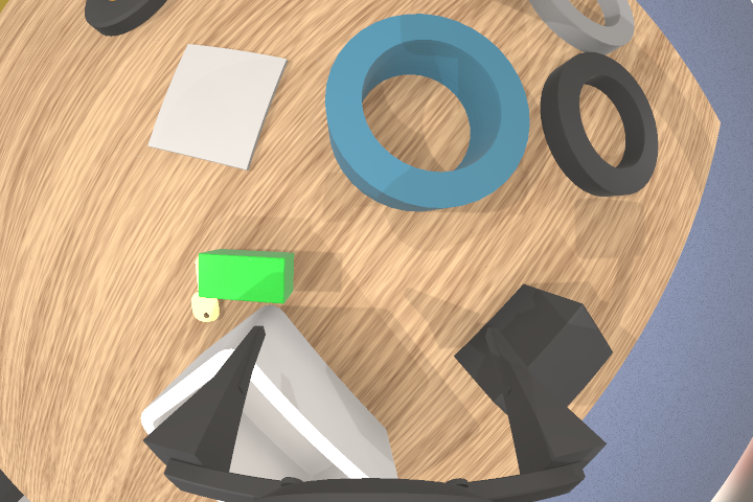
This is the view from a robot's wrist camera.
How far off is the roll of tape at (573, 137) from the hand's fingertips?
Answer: approximately 18.8 centimeters
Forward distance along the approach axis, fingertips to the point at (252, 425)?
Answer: approximately 2.6 centimeters
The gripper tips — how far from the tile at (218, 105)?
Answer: approximately 17.5 centimeters
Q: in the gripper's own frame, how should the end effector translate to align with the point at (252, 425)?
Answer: left: 8.8 centimeters and down: 12.0 centimeters
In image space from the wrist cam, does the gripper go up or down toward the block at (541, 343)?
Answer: down
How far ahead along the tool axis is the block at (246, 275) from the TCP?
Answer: approximately 4.8 centimeters
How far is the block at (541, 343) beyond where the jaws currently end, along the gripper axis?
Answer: approximately 2.3 centimeters
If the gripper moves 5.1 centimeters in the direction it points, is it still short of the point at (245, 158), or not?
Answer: yes
